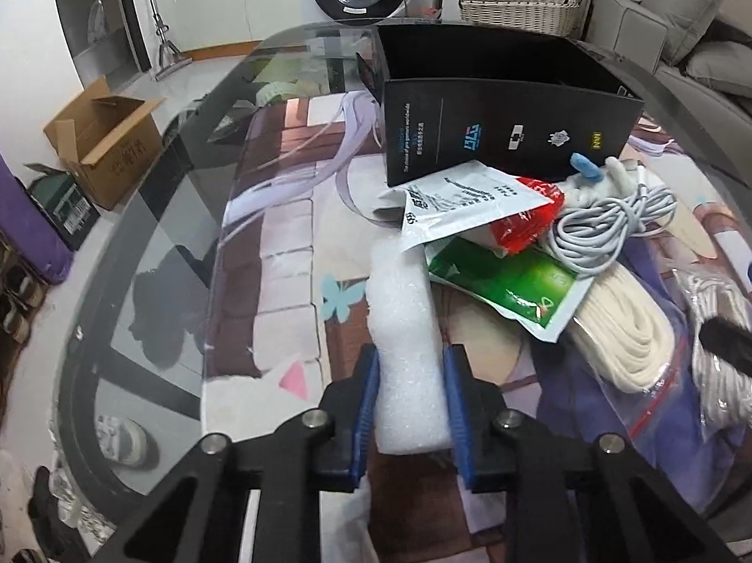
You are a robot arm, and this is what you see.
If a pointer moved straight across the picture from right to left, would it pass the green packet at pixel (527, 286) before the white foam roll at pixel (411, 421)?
Yes
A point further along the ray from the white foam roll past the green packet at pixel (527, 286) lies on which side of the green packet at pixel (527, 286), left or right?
Right
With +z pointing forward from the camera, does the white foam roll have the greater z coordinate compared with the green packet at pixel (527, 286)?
No
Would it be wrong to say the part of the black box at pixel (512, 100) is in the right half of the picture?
No
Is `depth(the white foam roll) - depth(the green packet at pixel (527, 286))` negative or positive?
Negative
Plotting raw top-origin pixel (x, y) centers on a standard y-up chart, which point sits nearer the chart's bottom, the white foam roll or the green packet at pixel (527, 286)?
The green packet
